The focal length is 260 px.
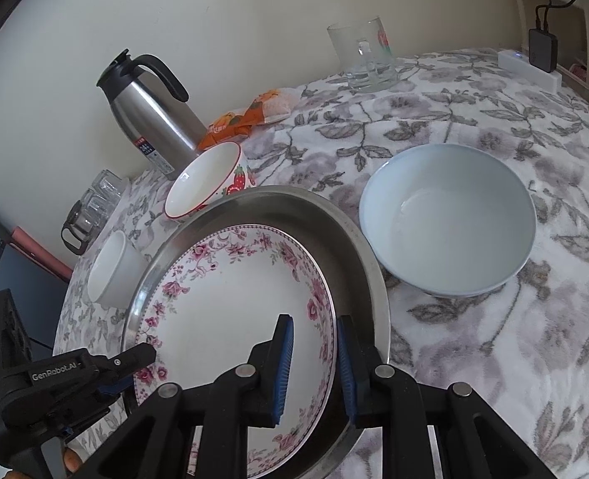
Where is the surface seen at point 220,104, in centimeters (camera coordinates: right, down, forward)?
(-17.4, -31.0, 51.7)

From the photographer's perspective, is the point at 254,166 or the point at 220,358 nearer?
the point at 220,358

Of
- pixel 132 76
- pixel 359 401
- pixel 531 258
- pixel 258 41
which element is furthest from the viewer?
pixel 258 41

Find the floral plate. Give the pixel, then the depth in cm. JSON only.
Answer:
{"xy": [240, 306], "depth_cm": 19.9}

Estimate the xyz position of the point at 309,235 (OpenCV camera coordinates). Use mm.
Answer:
(10, -3, 173)

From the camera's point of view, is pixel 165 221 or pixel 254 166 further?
pixel 165 221

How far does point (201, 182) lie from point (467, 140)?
0.32m

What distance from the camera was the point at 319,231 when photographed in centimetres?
16.6

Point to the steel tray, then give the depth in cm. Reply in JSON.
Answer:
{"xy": [360, 261], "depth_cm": 13.4}

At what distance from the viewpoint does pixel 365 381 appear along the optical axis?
0.07 m

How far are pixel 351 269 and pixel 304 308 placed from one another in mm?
45

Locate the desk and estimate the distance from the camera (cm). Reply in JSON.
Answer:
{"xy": [516, 356], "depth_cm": 10.5}

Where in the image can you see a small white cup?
[112, 269]

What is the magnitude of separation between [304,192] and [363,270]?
77 millimetres

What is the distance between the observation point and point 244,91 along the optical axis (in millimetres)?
495

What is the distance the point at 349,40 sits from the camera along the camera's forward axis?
0.888ft

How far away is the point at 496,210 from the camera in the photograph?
0.438 feet

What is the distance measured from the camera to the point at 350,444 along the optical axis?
3.30 inches

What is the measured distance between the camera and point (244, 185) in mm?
265

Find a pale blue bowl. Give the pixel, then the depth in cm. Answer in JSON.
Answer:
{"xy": [447, 220], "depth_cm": 16.0}

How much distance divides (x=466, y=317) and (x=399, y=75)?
38.2cm

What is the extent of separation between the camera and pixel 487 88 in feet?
0.78
